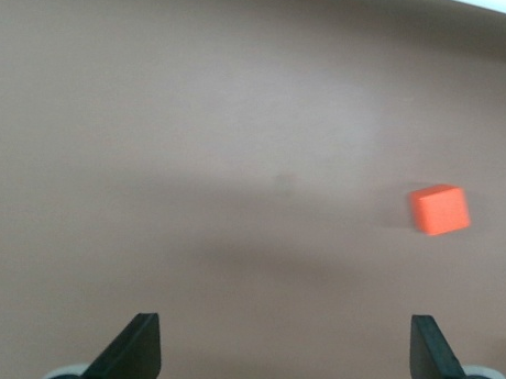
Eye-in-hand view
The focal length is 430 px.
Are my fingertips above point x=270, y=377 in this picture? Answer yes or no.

yes

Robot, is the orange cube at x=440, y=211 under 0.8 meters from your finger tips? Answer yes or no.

yes

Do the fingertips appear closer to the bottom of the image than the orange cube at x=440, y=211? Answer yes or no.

yes

